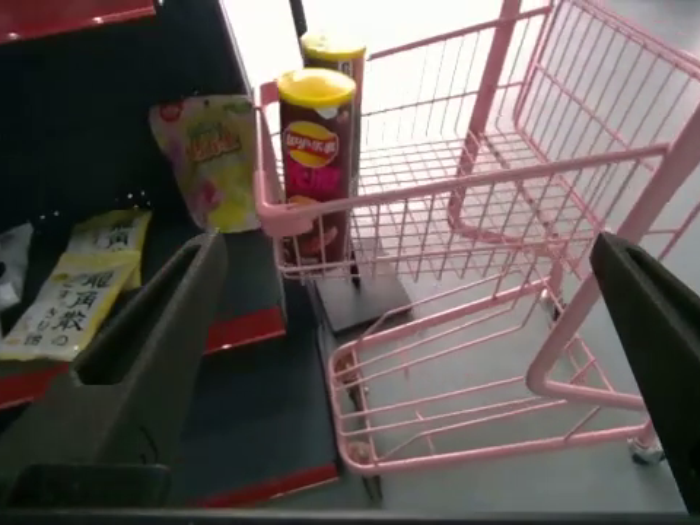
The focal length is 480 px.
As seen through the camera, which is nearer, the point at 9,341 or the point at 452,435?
the point at 9,341

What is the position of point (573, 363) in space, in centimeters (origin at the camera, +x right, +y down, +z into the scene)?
(53.1, 24.1, 110.7)

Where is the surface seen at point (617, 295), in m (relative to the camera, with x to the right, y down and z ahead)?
(0.062, 0.008, 0.107)

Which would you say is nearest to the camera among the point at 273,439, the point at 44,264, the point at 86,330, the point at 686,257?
the point at 86,330

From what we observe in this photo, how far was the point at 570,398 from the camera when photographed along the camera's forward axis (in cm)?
69.7

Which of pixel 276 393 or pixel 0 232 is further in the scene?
pixel 276 393

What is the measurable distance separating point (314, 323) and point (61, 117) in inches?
25.04

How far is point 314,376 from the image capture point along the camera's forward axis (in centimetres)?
103.3

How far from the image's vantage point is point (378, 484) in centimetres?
94.9

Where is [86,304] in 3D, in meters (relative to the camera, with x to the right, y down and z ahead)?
(-0.364, 0.058, 0.680)

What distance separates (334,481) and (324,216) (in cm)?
73.5

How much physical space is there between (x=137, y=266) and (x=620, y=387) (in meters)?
1.047

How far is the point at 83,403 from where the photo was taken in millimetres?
73

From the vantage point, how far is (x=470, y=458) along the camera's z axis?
87.6cm

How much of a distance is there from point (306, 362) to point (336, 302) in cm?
29.2

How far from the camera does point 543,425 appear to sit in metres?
1.034

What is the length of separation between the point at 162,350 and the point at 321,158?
0.370 metres

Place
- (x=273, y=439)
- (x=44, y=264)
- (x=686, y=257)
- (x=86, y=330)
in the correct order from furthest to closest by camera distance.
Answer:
1. (x=686, y=257)
2. (x=273, y=439)
3. (x=44, y=264)
4. (x=86, y=330)

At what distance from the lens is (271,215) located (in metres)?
0.439

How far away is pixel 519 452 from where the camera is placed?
87.9 cm

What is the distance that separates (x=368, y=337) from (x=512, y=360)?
0.371 meters

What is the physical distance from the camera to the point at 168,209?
0.847m

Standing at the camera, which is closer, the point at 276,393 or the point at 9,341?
the point at 9,341
